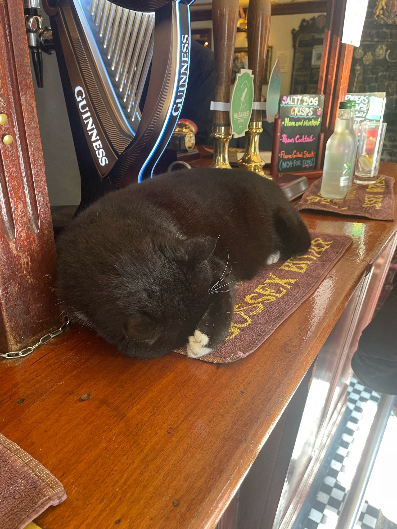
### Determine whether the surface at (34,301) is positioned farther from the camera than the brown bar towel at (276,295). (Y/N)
N

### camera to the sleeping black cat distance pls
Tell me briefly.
About 606 mm from the camera.

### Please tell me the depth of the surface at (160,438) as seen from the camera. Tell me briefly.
It's roughly 494 mm from the lens.

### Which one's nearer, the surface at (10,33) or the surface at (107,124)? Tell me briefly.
The surface at (10,33) sits closer.

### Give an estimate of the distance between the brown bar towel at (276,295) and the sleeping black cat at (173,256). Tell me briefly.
I get 180 mm.

